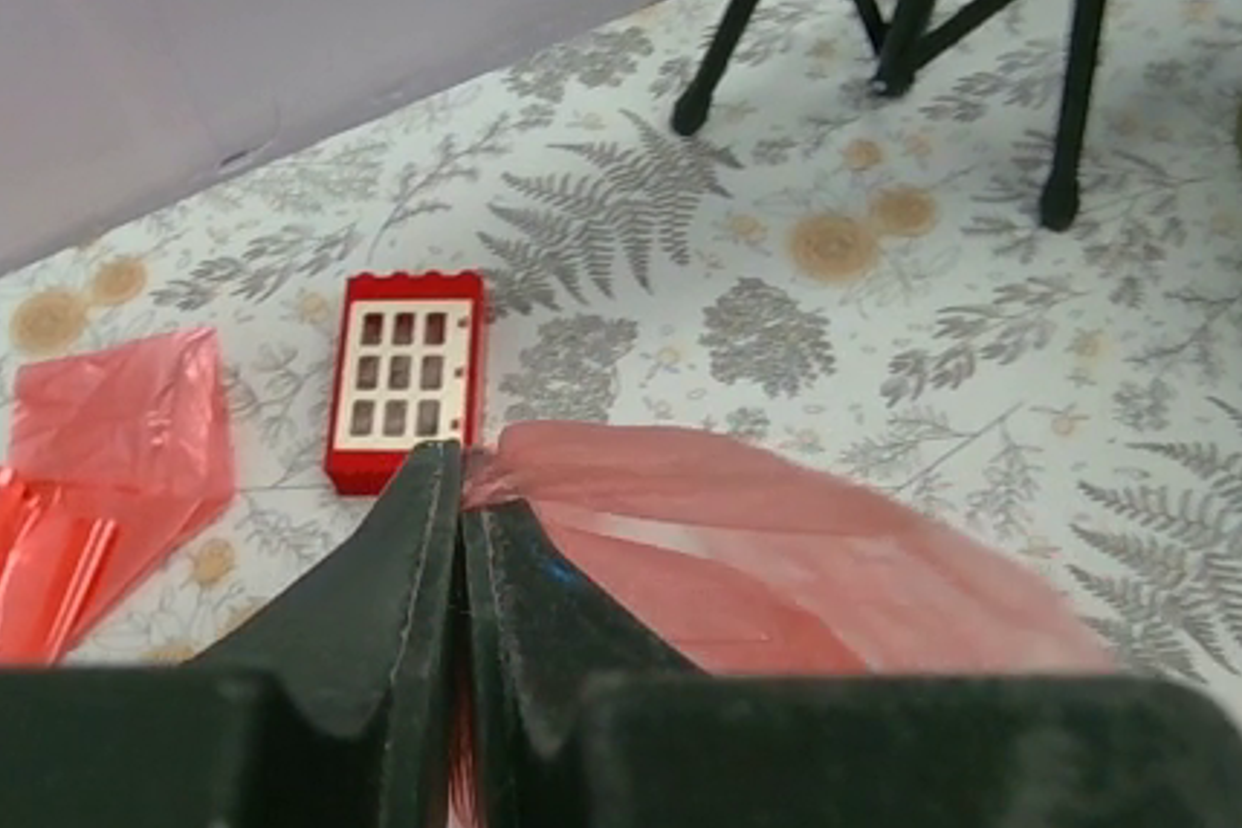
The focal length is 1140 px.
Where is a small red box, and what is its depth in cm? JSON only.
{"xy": [409, 363], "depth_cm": 50.1}
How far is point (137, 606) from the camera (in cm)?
49.6
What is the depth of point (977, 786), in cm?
3.2
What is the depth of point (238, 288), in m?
0.570
